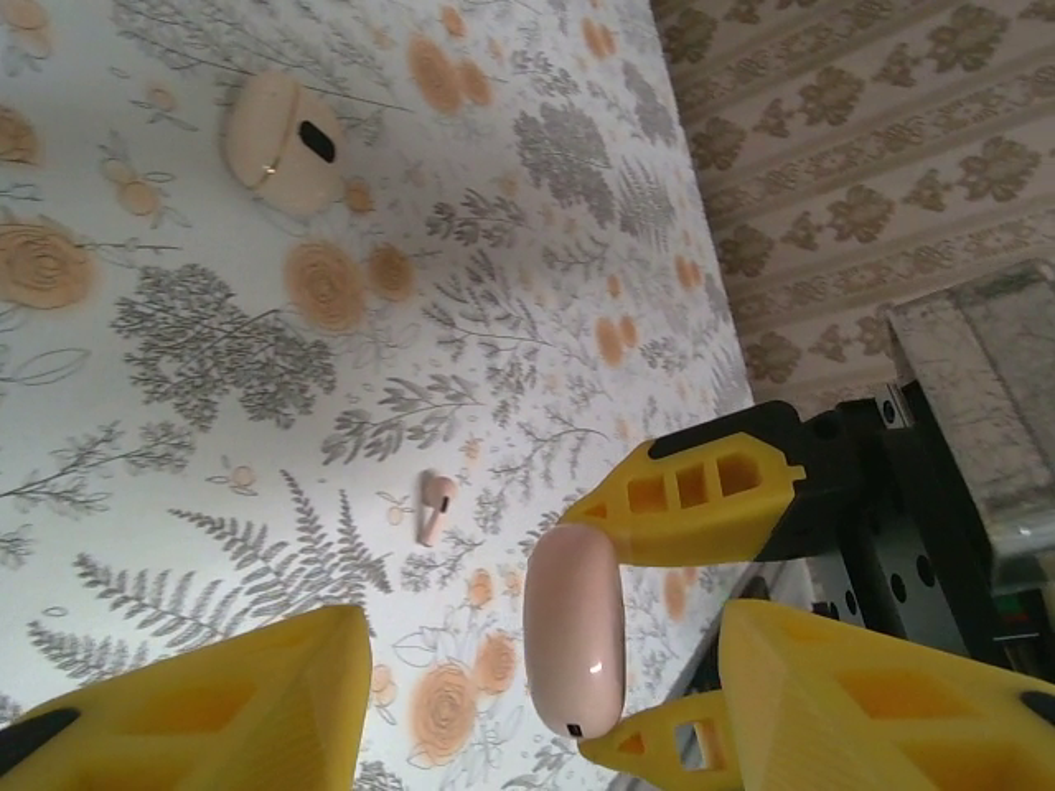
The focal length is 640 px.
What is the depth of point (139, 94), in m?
0.23
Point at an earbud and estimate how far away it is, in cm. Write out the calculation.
Position in the image: (440, 490)
Edges: (423, 542), (444, 478)
Apparent size = √((444 - 423)² + (542 - 478)²) = 67 px
Real size ≈ 3.1 cm
Distance from the camera = focal length · real size / apparent size = 640 · 3.1 / 67 = 29.6 cm
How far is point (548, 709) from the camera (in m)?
0.14
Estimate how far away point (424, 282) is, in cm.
33.2
